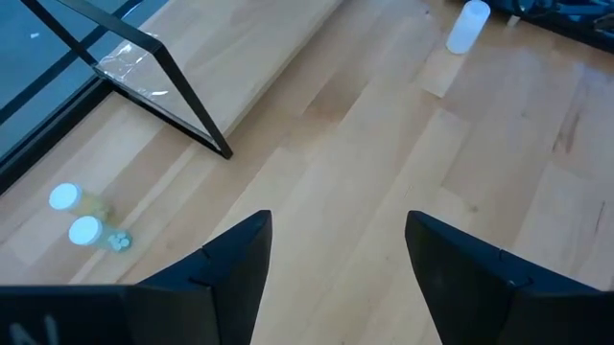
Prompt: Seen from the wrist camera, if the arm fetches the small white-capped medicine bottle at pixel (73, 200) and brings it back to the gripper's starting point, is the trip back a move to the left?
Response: no

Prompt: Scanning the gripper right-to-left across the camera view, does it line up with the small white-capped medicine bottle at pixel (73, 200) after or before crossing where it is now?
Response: after

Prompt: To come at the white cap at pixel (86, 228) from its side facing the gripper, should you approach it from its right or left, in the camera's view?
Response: right

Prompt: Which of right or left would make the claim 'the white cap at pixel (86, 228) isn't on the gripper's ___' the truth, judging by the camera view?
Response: right

